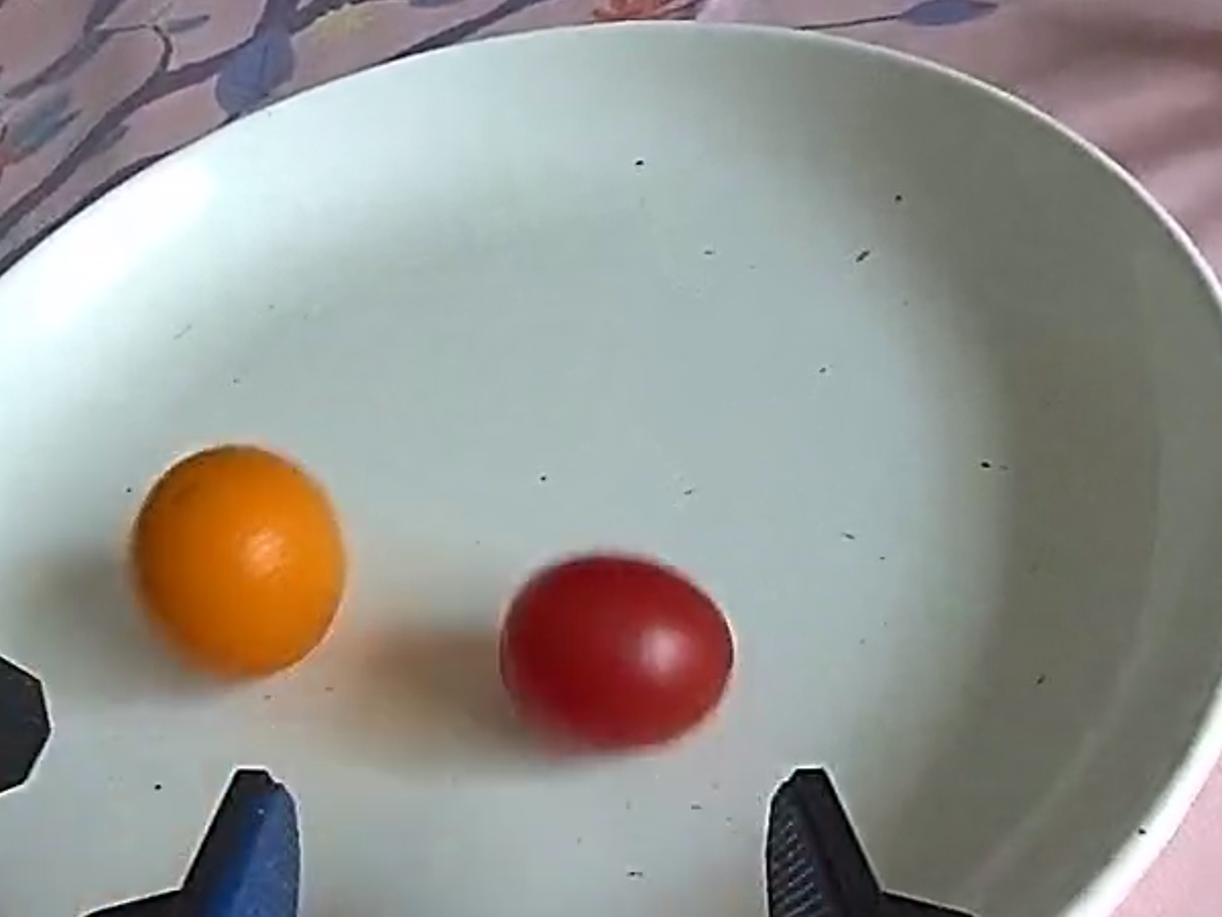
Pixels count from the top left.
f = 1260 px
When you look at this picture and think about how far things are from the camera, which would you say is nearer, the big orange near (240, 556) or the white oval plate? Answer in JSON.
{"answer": "big orange"}
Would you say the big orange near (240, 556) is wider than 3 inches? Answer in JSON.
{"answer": false}
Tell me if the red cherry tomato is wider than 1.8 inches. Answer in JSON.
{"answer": false}
